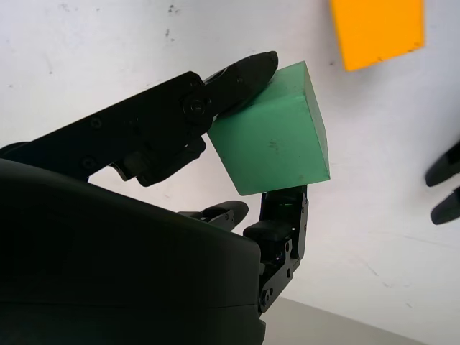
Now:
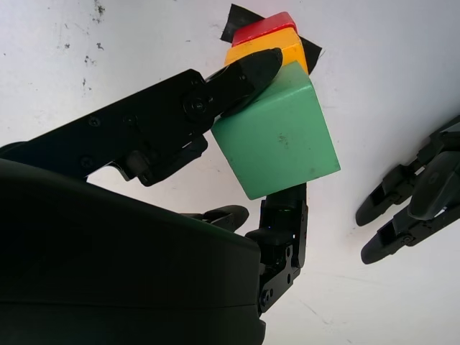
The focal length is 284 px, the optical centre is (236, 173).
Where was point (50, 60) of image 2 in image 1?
[137, 12]
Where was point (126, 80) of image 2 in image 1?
[206, 29]
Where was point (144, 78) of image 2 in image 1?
[223, 26]
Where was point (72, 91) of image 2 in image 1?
[156, 43]
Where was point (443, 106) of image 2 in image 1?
out of view
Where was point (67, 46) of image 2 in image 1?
out of view
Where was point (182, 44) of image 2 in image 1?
out of view
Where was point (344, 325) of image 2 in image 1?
[405, 289]
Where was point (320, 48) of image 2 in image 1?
out of view
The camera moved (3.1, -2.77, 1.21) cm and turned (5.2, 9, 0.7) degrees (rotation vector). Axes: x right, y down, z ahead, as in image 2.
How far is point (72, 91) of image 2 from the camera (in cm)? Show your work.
Same point in image 1: (156, 43)
Lens distortion: small
With the camera's turn undone = (156, 43) rotated by (-5.2, -9, -0.7) degrees = (108, 68)
Shift in x = 108 − 72 = 36 px
Pixels from centre = 108 − 236 = -128 px
Depth = (focal length × move right − pixels from centre × move ahead) / shift = (284 × 3.1 − (-128) × 1.21) / 36 = (880.4 − (-154.88)) / 36 = 1035.28 / 36 = 28.8 cm
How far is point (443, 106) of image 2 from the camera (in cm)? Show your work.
Same point in image 1: out of view, so can't triangulate
Depth ≈ 27.3 cm
